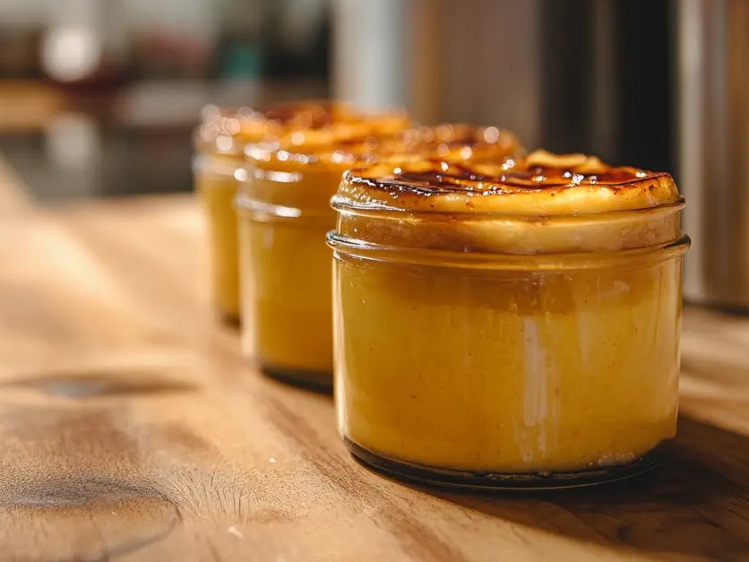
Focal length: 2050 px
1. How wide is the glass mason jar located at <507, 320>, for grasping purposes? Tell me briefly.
Just about 8.4cm.
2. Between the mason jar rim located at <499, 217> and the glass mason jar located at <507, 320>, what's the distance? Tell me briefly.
2.5cm
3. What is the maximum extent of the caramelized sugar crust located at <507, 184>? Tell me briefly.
About 8.4cm.
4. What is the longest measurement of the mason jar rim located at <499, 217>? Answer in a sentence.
It comes to about 8.8cm.
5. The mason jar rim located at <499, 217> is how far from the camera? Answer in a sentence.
The camera is 49.8cm from the mason jar rim located at <499, 217>.
